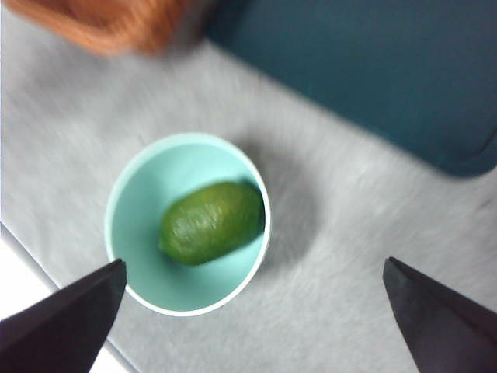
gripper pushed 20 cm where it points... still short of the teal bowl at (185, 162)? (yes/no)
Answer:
no
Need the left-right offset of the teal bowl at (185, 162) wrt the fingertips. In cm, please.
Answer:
It comes to 5 cm to the left.
